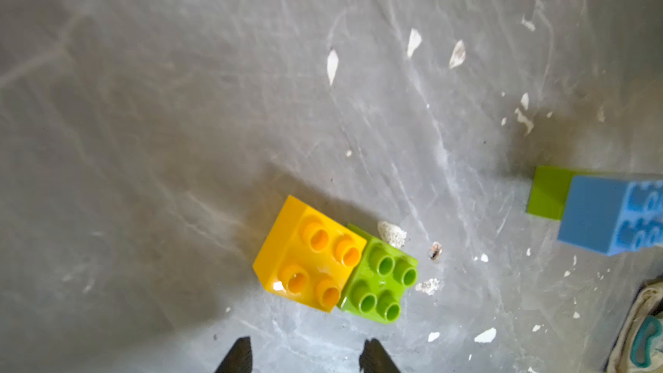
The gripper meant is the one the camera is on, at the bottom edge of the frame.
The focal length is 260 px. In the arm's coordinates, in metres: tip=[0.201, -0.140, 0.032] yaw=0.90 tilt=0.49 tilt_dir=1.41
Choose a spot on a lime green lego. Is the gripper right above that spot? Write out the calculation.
Lime green lego: at (384, 274)
Spot straight below the gripper: (278, 311)
Error right in the image: about 0.038 m
Error up in the image: about 0.020 m
Image right, in the arm's axes = (cos(yaw), sin(yaw)) = (cos(0.90), sin(0.90)) = (0.622, 0.783)
Image up, in the arm's axes = (-sin(yaw), cos(yaw)) = (-0.783, 0.622)
Move = error right * image right + error up * image up = 0.038 * (0.622, 0.783) + 0.020 * (-0.783, 0.622) = (0.008, 0.042) m
Goal = tip + move = (0.201, -0.140) + (0.008, 0.042) = (0.209, -0.098) m
Distance to move = sqrt(0.008^2 + 0.042^2) = 0.043 m
Lined up (within 0.02 m)? 0.043 >= 0.02, so no
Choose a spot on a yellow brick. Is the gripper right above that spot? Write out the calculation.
Yellow brick: at (310, 253)
Spot straight below the gripper: (278, 311)
Error right in the image: about 0.007 m
Error up in the image: about 0.032 m
Image right, in the arm's axes = (cos(yaw), sin(yaw)) = (cos(0.90), sin(0.90)) = (0.622, 0.783)
Image up, in the arm's axes = (-sin(yaw), cos(yaw)) = (-0.783, 0.622)
Move = error right * image right + error up * image up = 0.007 * (0.622, 0.783) + 0.032 * (-0.783, 0.622) = (-0.021, 0.025) m
Goal = tip + move = (0.201, -0.140) + (-0.021, 0.025) = (0.180, -0.115) m
Distance to move = sqrt((-0.021)^2 + 0.025^2) = 0.033 m
Lined up (within 0.02 m)? 0.033 >= 0.02, so no
